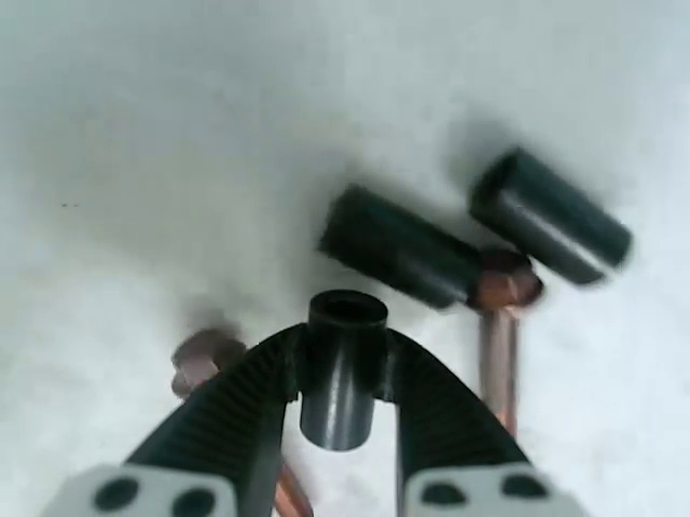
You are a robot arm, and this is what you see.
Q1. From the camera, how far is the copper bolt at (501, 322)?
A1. Somewhere near 5.7 inches.

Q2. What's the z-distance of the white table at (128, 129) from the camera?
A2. Roughly 4.8 inches from the viewpoint.

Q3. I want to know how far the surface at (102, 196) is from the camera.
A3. It's about 5.0 inches away.

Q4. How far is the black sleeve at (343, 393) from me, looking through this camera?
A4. I'd estimate 4.6 inches.

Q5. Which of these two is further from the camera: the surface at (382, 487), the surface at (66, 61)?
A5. Looks like the surface at (382, 487).

